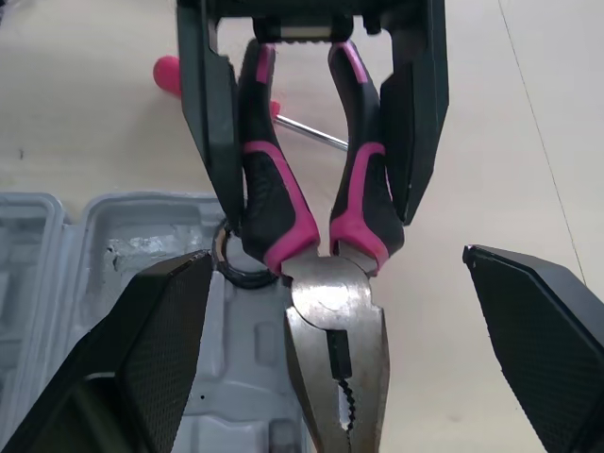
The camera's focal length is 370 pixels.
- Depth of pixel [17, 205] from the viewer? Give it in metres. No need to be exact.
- 0.20 m
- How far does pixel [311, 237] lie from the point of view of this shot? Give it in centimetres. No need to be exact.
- 11 cm
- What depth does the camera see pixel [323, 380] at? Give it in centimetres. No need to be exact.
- 10 cm
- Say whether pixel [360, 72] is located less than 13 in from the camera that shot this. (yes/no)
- yes
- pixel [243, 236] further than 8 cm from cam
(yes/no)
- yes
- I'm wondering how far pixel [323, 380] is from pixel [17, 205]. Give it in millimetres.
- 193 mm
